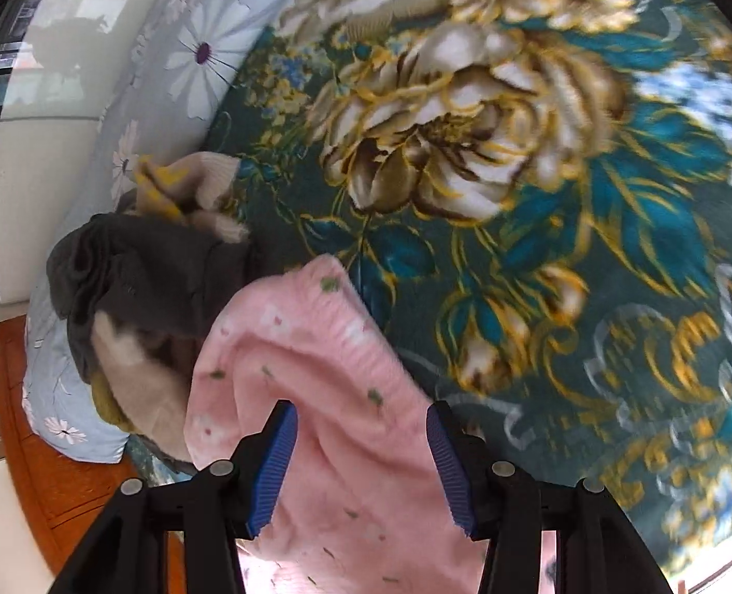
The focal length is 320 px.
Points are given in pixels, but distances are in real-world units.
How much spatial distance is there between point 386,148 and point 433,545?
31.7 cm

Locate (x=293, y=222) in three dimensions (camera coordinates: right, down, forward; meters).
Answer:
(-0.064, -0.067, 0.271)

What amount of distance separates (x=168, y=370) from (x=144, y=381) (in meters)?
0.035

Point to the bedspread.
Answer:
[534, 218]

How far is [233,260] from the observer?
29.5cm

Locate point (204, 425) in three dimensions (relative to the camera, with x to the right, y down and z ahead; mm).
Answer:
(-181, 142, 299)

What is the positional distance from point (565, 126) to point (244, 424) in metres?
0.364

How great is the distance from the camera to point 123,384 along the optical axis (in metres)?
0.296

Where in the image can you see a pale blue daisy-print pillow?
(198, 63)

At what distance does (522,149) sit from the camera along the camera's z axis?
0.549 ft

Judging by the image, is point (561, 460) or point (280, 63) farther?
point (280, 63)

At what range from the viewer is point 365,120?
225 mm

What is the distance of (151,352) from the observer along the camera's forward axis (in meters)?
0.302

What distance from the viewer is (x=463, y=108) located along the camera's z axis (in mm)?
185

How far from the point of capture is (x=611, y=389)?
0.146m

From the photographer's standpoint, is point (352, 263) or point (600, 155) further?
point (352, 263)

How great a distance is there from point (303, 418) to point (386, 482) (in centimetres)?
8.7

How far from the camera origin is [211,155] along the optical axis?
30.3 cm

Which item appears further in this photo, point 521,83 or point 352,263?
point 352,263
